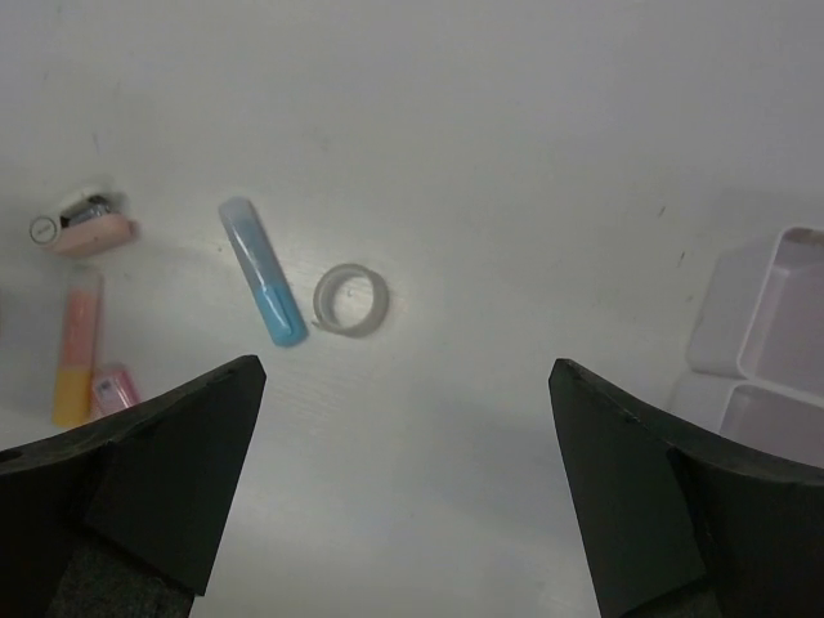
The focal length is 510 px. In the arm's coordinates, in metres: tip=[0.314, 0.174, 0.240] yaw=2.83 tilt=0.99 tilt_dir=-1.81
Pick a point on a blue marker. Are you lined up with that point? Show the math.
Blue marker: at (278, 309)
Spot straight below the gripper: (447, 366)
Offset right in the picture ~ -0.121 m
Offset up in the picture ~ 0.040 m
Picture right, in the arm's axes = (cos(yaw), sin(yaw)) = (cos(2.83), sin(2.83)) = (-0.952, 0.307)
Picture up, in the arm's axes = (-sin(yaw), cos(yaw)) = (-0.307, -0.952)
Move = offset right * picture right + offset up * picture up = -0.121 * (-0.952, 0.307) + 0.040 * (-0.307, -0.952) = (0.103, -0.075) m
New position = tip + move = (0.314, 0.174) + (0.103, -0.075) = (0.417, 0.099) m
Length of the move = sqrt(0.103**2 + (-0.075)**2) = 0.127 m
Lined up (within 0.02 m)? 0.127 >= 0.02, so no
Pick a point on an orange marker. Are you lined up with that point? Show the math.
Orange marker: at (72, 389)
Spot straight below the gripper: (447, 366)
Offset right in the picture ~ -0.278 m
Offset up in the picture ~ -0.020 m
Picture right, in the arm's axes = (cos(yaw), sin(yaw)) = (cos(2.83), sin(2.83)) = (-0.952, 0.307)
Picture up, in the arm's axes = (-sin(yaw), cos(yaw)) = (-0.307, -0.952)
Move = offset right * picture right + offset up * picture up = -0.278 * (-0.952, 0.307) + (-0.020) * (-0.307, -0.952) = (0.271, -0.066) m
New position = tip + move = (0.314, 0.174) + (0.271, -0.066) = (0.585, 0.108) m
Length of the move = sqrt(0.271**2 + (-0.066)**2) = 0.279 m
Lined up (within 0.02 m)? 0.279 >= 0.02, so no
